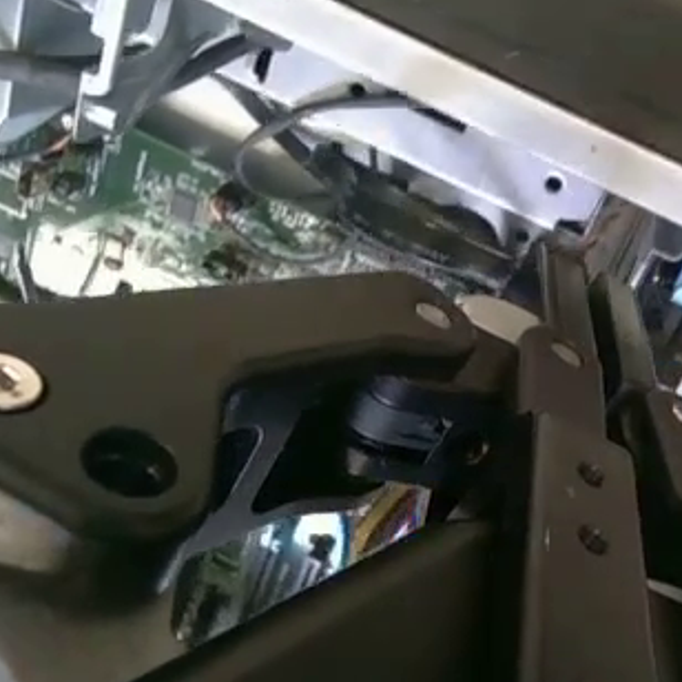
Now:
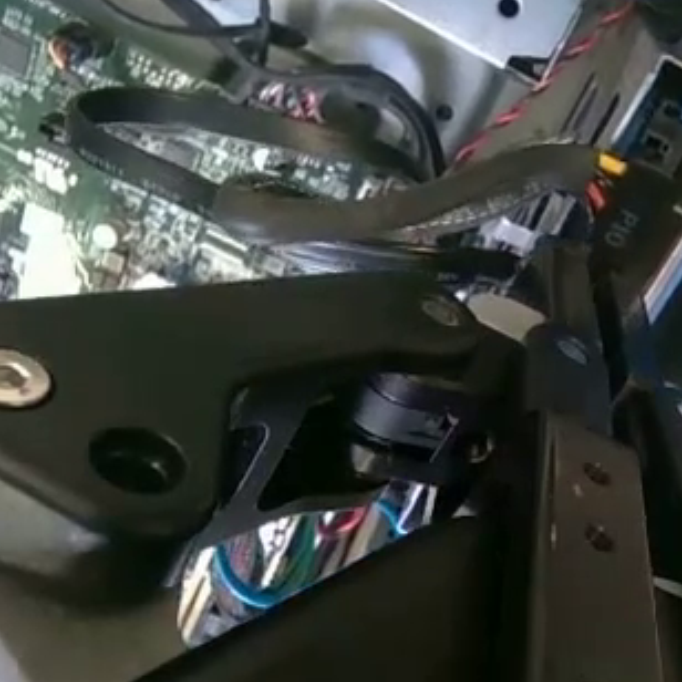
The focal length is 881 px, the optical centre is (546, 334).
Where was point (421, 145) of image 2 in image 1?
[496, 264]
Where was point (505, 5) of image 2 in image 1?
[551, 182]
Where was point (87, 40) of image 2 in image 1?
[238, 198]
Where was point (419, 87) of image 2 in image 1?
[501, 218]
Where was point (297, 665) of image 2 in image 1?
on the gripper
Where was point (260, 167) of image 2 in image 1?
hidden
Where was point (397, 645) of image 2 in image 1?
on the gripper
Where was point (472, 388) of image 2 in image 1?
on the gripper
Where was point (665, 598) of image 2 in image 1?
on the gripper
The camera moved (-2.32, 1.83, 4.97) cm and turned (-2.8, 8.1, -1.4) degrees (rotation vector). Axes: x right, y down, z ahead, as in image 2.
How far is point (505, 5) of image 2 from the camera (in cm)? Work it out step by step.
In image 1: (551, 182)
Lens distortion: small
Corrected for the turn = (551, 182) rotated by (2.8, -8.1, 1.4) degrees = (429, 134)
Disparity in y = 134 - 5 = 129 px
Pixels from centre = 134 - 334 = -200 px
Depth = (focal length * move down - pixels from centre * move ahead) / disparity = (881 * 1.83 - (-200) * 4.97) / 129 = (1612.23 - (-994)) / 129 = 2606.23 / 129 = 20.2 cm
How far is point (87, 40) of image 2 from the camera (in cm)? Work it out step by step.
In image 1: (238, 198)
Lens distortion: small
Corrected for the turn = (238, 198) rotated by (2.8, -8.1, 1.4) degrees = (90, 134)
Disparity in y = 134 - 40 = 94 px
Pixels from centre = 134 - 334 = -200 px
Depth = (focal length * move down - pixels from centre * move ahead) / disparity = (881 * 1.83 - (-200) * 4.97) / 94 = (1612.23 - (-994)) / 94 = 2606.23 / 94 = 27.7 cm
